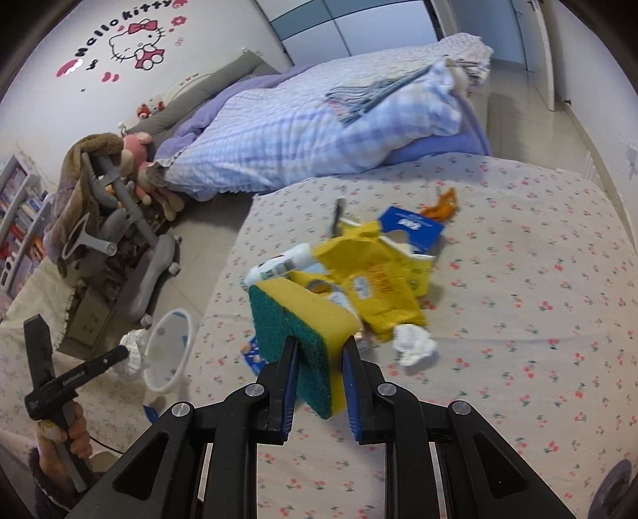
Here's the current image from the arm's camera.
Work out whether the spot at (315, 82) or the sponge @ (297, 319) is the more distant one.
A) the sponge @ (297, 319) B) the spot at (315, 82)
B
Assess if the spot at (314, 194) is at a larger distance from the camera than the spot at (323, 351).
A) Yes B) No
A
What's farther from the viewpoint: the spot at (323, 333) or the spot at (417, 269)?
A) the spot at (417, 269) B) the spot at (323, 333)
A
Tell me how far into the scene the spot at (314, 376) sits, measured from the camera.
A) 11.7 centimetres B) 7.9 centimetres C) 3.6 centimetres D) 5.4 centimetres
A
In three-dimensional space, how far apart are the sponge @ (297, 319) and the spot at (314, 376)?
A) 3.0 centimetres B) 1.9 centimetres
A
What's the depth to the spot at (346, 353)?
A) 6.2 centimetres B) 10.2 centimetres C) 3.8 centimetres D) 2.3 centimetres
B
